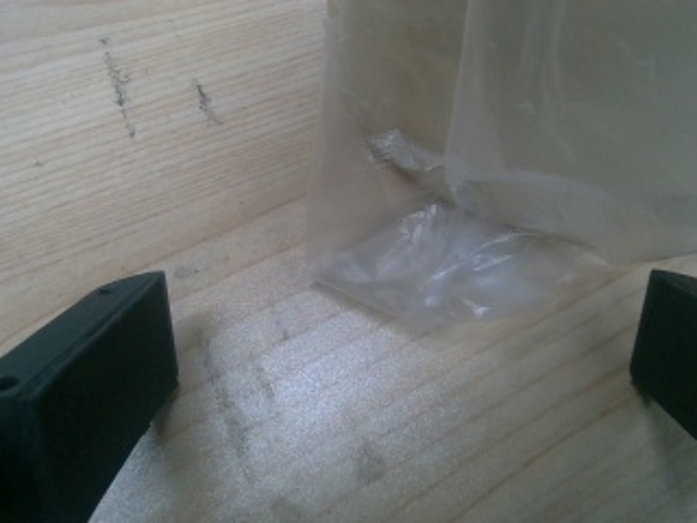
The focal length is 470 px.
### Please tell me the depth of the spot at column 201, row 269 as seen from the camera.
approximately 12.1 cm

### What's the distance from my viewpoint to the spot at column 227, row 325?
approximately 11.4 cm

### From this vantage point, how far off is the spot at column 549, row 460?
approximately 10.0 cm

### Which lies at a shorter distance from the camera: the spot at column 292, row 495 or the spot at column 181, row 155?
the spot at column 292, row 495

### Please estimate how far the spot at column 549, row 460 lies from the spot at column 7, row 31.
approximately 21.0 cm

